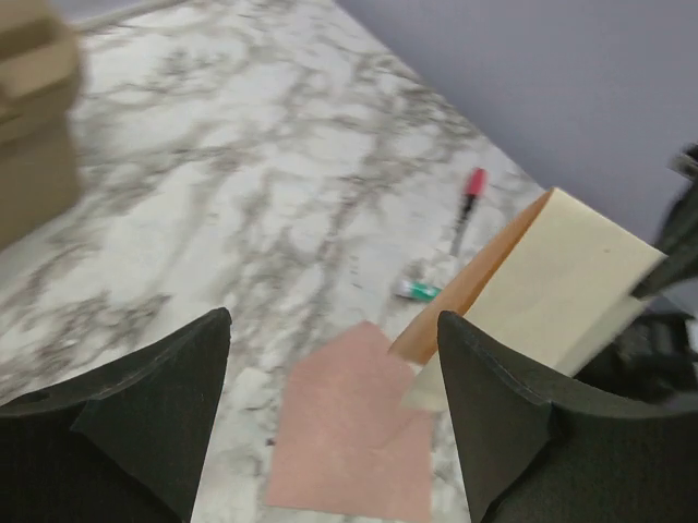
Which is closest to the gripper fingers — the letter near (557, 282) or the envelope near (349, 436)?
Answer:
the letter
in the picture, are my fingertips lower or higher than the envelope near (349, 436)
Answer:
higher
